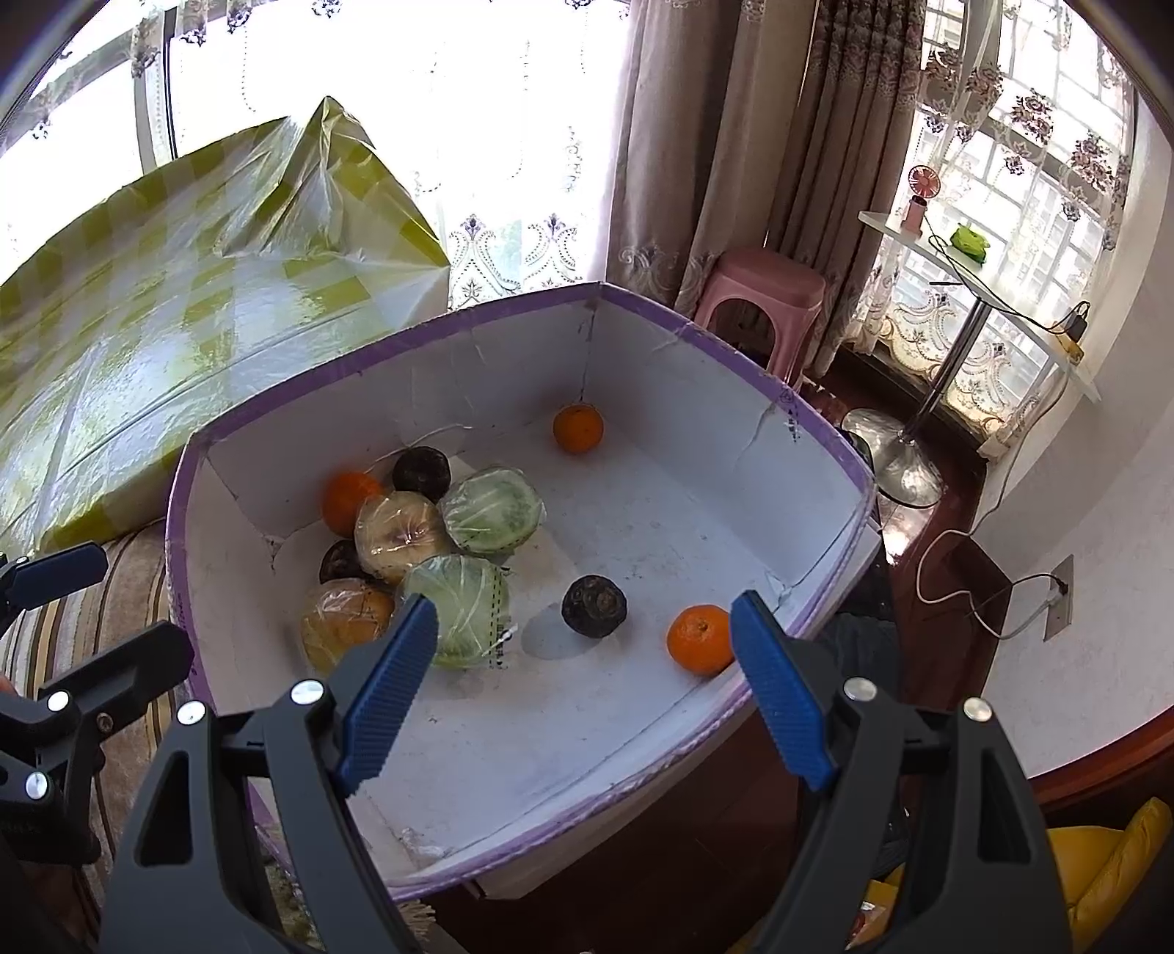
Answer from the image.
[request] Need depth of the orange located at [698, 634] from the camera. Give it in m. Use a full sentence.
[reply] The distance from the camera to the orange located at [698, 634] is 0.233 metres.
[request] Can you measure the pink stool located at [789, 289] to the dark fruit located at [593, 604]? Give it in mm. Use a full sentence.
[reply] Taking depth into account, the pink stool located at [789, 289] and the dark fruit located at [593, 604] are 1011 millimetres apart.
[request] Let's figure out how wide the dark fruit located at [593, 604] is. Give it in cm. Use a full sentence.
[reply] The dark fruit located at [593, 604] is roughly 3.6 centimetres across.
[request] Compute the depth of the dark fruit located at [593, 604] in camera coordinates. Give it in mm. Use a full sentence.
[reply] The estimated depth of the dark fruit located at [593, 604] from the camera is 250 millimetres.
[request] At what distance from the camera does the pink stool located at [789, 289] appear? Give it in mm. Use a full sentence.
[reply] The camera is separated from the pink stool located at [789, 289] by 949 millimetres.
